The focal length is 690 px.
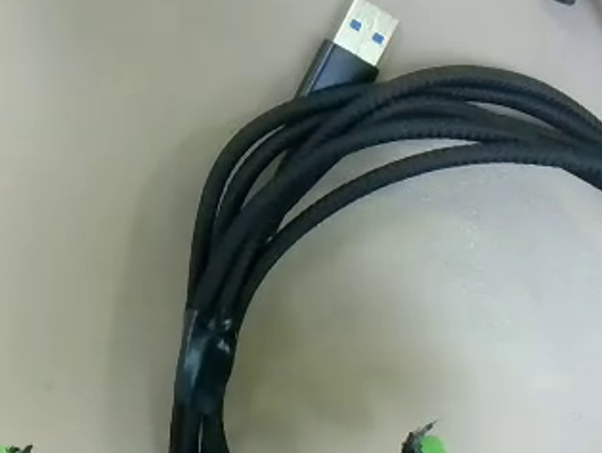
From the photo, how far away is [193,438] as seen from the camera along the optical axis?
154mm

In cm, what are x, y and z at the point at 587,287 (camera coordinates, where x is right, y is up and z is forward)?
(7.5, -1.5, 17.0)

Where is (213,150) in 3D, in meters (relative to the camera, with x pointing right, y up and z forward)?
(-0.020, 0.018, 0.160)

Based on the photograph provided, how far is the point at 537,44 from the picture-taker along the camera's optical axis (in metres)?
0.158

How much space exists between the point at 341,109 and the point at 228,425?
0.085 meters

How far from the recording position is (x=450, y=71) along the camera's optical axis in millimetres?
149

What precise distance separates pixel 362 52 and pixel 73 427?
12.1 cm

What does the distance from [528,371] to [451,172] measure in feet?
0.187

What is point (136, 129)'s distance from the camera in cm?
15.9

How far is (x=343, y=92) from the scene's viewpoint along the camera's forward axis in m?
0.150

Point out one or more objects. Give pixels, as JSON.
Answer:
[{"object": "coiled USB cable", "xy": [495, 104]}]

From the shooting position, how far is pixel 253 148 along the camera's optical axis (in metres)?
0.151

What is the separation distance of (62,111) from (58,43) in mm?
17

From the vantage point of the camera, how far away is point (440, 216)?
165 millimetres

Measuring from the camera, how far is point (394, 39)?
157 mm

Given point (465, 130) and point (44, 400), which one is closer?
point (465, 130)
